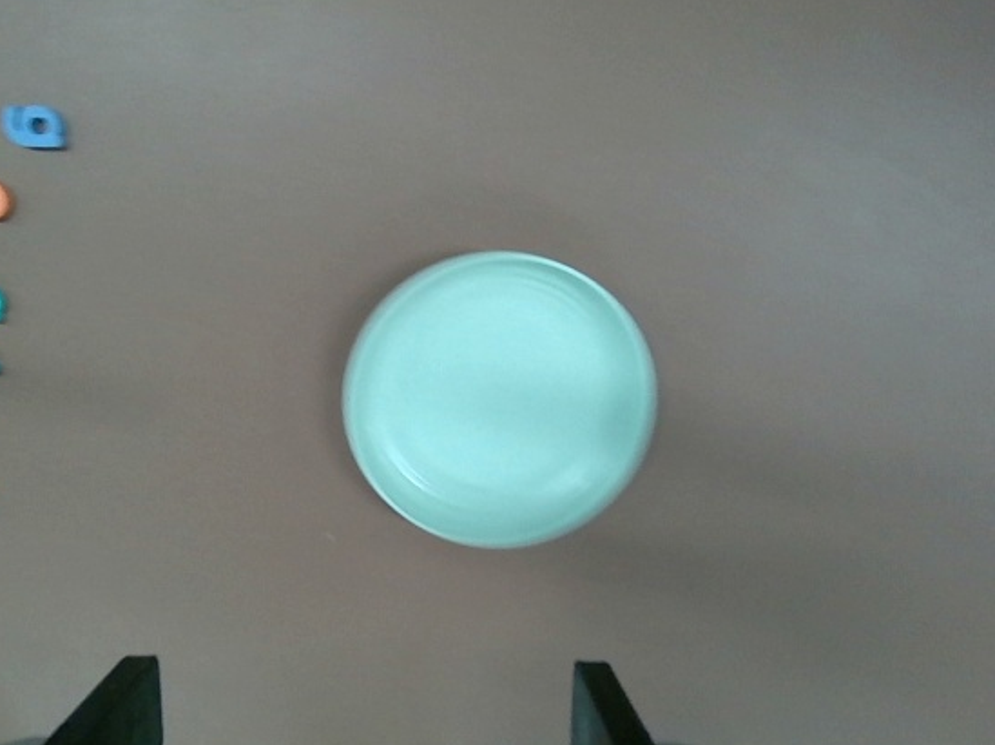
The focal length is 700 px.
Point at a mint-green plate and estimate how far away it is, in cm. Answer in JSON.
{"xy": [501, 381], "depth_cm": 47.1}
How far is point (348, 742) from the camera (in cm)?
56.9
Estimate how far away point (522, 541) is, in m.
0.483
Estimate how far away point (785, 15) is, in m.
0.407
